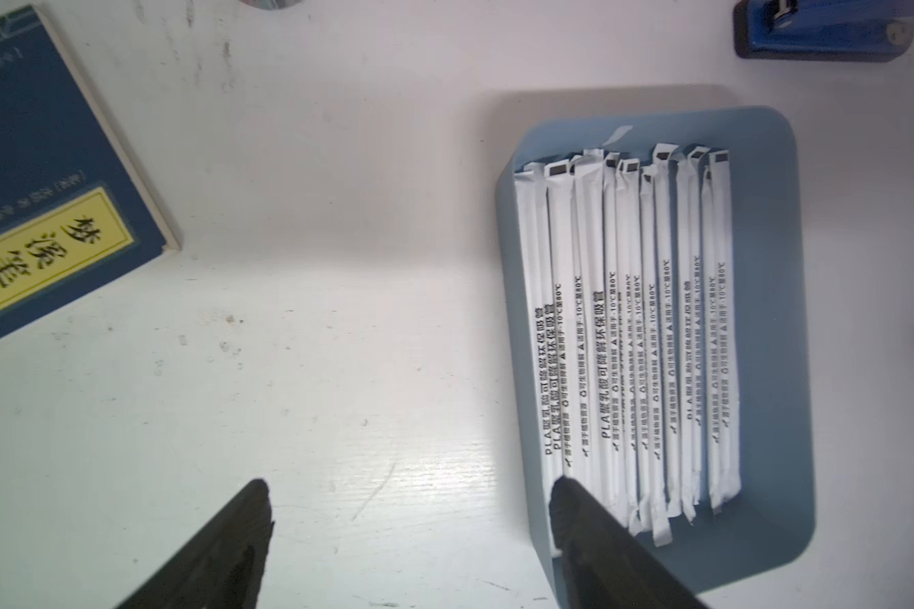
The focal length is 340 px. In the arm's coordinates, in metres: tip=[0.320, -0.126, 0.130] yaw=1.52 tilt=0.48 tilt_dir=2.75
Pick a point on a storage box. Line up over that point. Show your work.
Storage box: pixel (769, 318)
Where the gripper would land: (387, 385)
Gap right in the image ≈ 0.251 m
Gap up in the image ≈ 0.038 m
Image right, in the arm's axes = (cos(yaw), sin(yaw)) = (cos(1.52), sin(1.52)) = (0.051, 0.999)
Image up, in the arm's axes = (-sin(yaw), cos(yaw)) = (-0.999, 0.051)
Move = gap right × image right + gap up × image up = 0.251 × (0.051, 0.999) + 0.038 × (-0.999, 0.051) = (-0.025, 0.253) m
Target = tip + move = (0.320, -0.126) + (-0.025, 0.253) = (0.295, 0.127) m
Distance to move = √((-0.025)² + 0.253²) = 0.254 m
Lined up to begin with (within 0.02 m)? 0.254 ≥ 0.02, so no
